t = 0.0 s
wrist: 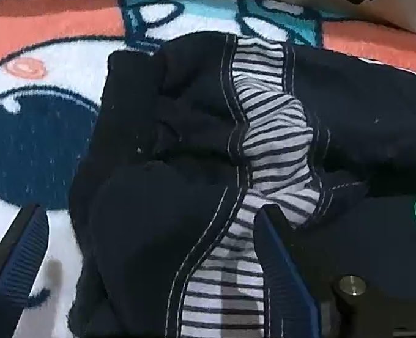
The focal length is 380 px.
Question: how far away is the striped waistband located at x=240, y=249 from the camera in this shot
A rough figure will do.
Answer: approx. 15 cm

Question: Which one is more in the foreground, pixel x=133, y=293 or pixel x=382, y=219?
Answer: pixel x=133, y=293

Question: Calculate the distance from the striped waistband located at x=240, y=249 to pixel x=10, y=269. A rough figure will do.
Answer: approx. 9 cm

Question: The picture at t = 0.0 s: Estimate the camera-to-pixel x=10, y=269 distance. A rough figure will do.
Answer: approx. 8 cm

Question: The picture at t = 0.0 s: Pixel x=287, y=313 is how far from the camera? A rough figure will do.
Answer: approx. 9 cm

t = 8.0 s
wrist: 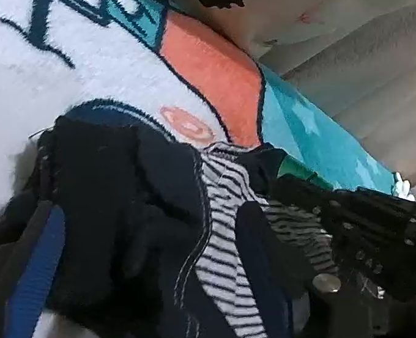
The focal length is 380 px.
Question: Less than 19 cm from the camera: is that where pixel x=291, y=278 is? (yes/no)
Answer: yes

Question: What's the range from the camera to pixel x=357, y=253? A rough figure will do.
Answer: approx. 21 cm

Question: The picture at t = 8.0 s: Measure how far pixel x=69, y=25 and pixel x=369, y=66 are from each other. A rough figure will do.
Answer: approx. 40 cm

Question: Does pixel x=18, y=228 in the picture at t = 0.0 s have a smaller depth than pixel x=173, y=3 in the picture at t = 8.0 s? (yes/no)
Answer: yes

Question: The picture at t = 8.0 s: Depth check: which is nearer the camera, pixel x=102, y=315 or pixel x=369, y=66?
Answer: pixel x=102, y=315

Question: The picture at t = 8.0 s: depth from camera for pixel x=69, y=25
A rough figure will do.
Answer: approx. 23 cm

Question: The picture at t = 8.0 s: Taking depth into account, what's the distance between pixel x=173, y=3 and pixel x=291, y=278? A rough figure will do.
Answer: approx. 32 cm

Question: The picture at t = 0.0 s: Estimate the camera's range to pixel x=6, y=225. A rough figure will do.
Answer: approx. 17 cm

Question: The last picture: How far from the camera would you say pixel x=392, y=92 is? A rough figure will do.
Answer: approx. 52 cm

